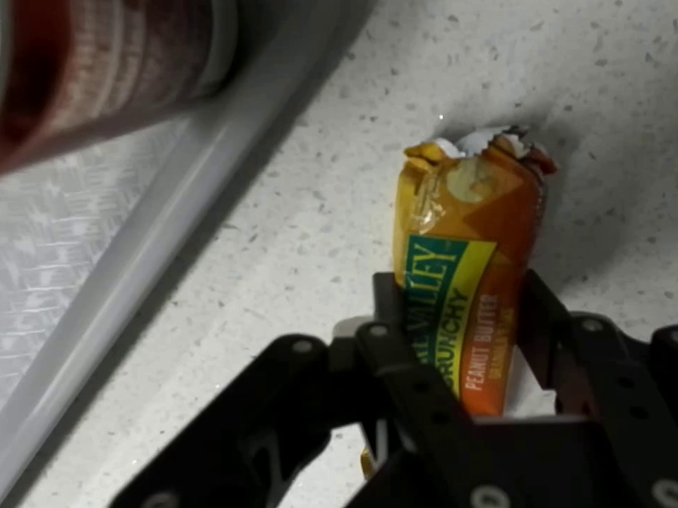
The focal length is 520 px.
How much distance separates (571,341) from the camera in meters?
0.12

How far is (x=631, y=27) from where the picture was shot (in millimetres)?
146

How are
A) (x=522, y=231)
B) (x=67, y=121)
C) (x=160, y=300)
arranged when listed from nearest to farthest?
(x=67, y=121), (x=522, y=231), (x=160, y=300)

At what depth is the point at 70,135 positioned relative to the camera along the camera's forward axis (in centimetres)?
8.0

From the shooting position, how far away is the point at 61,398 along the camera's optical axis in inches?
7.38

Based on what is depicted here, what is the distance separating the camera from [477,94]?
0.16 meters

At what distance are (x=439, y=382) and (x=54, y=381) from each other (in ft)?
0.51

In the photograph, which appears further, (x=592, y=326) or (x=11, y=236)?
(x=11, y=236)

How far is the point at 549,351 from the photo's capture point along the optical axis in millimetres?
132

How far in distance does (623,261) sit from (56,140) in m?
0.17

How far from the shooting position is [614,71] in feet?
0.49

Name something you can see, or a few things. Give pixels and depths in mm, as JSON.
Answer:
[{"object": "counter", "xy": [667, 176], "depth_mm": 161}, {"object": "tray", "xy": [109, 303], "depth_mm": 173}, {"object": "yellow bar", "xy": [470, 204], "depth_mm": 138}]

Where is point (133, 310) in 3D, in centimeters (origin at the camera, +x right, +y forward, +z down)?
(-6.7, 17.2, 1.9)

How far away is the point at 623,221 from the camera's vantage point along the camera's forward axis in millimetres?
167

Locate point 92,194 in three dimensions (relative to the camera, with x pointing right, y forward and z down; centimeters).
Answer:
(-8.0, 17.2, -2.0)

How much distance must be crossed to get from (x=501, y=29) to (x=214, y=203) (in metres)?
0.10

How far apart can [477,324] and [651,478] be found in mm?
82

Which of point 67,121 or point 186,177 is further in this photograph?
point 186,177
